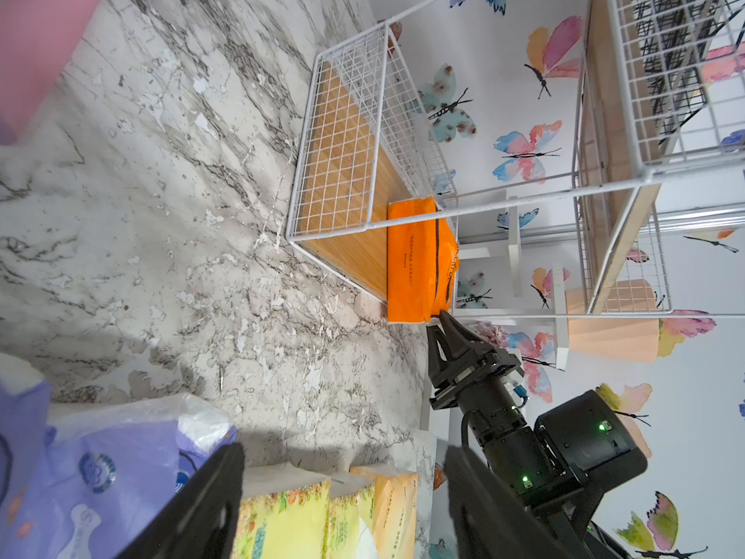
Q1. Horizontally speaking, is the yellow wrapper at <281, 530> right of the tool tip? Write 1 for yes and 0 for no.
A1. 0

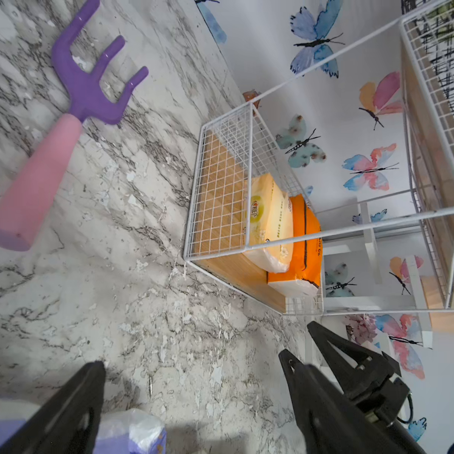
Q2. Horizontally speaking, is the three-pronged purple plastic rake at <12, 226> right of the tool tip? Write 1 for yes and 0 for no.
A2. 0

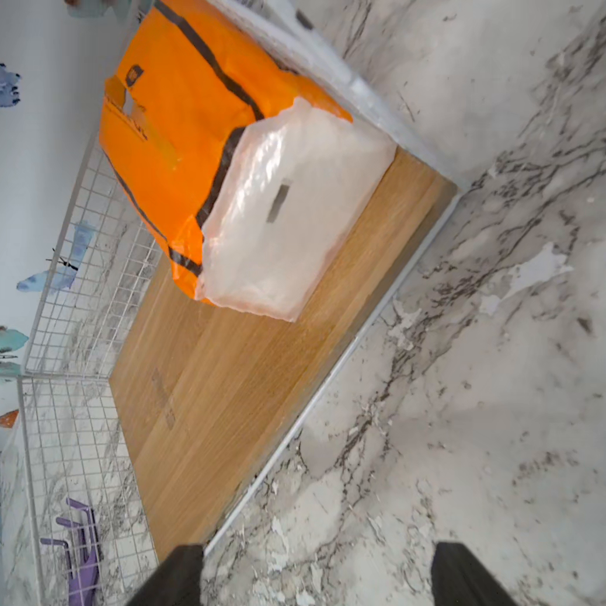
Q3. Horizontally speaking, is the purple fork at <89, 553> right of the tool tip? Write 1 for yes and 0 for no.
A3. 0

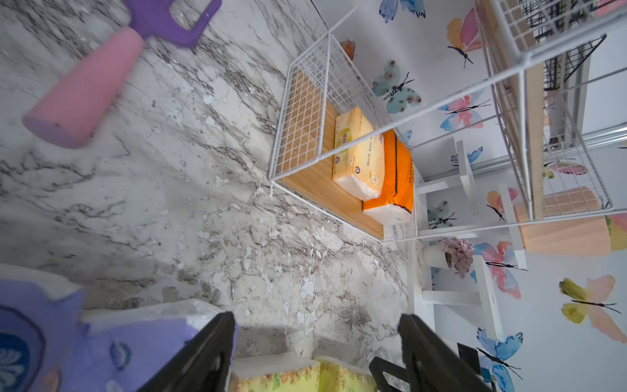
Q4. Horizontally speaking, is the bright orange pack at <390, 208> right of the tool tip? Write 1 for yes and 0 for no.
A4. 1

